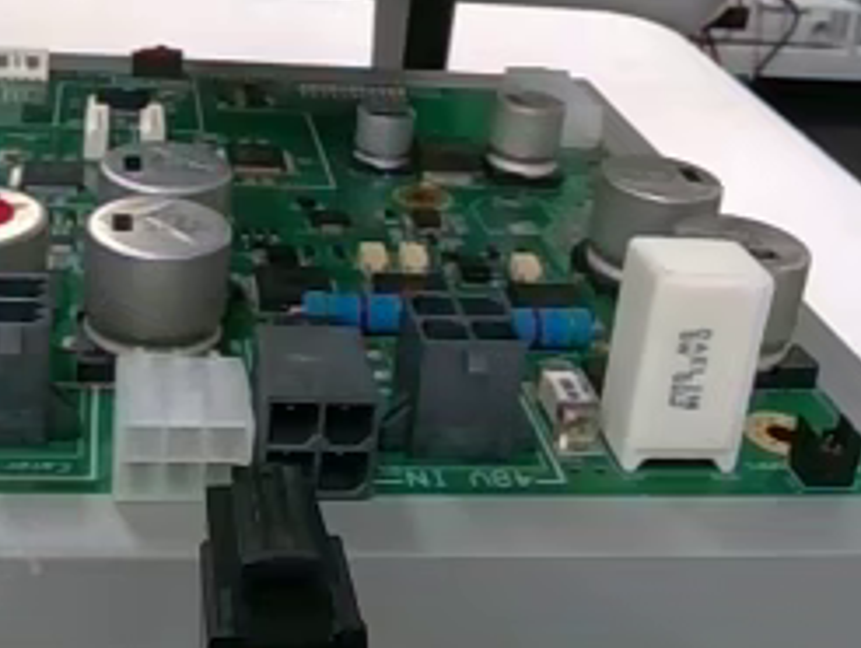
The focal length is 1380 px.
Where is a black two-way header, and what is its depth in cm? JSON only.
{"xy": [323, 404], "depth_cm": 14.4}
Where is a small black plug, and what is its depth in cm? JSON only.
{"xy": [278, 600], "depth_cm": 11.1}
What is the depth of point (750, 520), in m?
0.148
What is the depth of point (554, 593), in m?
0.140
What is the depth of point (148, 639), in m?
0.136
